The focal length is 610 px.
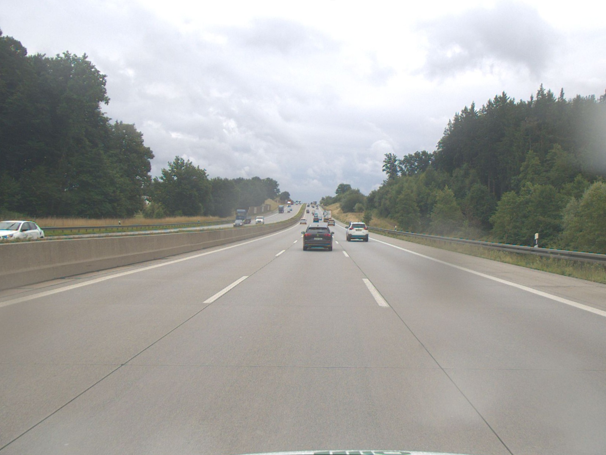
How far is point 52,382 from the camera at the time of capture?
19.8 ft

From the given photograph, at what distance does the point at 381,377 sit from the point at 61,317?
6.06 m

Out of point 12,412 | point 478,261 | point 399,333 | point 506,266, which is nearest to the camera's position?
point 12,412

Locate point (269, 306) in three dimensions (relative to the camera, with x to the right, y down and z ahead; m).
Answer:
(-0.63, 1.43, 11.66)

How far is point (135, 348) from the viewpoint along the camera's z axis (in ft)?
25.3

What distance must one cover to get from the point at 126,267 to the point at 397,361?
54.2 feet

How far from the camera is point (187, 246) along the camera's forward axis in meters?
32.4

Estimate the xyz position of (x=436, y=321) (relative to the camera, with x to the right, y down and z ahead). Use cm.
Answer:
(218, 146, 990)

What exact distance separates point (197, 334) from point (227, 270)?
12.1 meters

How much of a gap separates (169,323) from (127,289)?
5.32 m

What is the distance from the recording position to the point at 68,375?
6.29 meters

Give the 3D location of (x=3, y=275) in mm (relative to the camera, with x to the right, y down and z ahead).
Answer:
(-6747, 1024, 14141)

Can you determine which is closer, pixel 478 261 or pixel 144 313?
pixel 144 313

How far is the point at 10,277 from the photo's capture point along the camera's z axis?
1437 cm

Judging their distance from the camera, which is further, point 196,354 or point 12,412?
point 196,354

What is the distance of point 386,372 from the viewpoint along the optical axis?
21.3ft

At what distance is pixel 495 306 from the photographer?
11.8 metres

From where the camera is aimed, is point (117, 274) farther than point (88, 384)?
Yes

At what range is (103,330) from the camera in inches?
354

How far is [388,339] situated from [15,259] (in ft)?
33.5

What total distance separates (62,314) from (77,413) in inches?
234

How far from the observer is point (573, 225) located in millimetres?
54481

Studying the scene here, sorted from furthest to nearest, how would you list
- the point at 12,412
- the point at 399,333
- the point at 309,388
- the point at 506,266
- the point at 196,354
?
the point at 506,266 → the point at 399,333 → the point at 196,354 → the point at 309,388 → the point at 12,412
